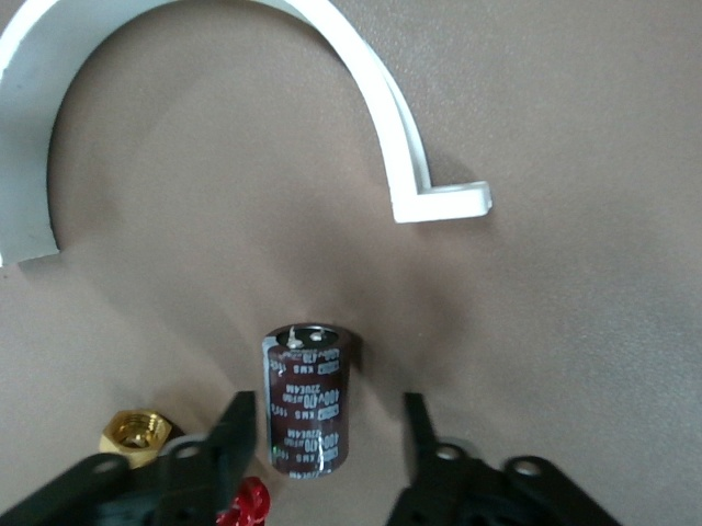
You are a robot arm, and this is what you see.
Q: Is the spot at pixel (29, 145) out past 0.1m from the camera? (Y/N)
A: Y
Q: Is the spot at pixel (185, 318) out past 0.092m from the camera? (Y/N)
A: Y
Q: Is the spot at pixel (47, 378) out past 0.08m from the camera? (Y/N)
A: Y
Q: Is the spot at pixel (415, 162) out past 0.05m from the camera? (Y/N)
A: Y
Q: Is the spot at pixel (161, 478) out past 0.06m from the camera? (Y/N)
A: Y
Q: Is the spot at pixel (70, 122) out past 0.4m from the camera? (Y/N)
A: N
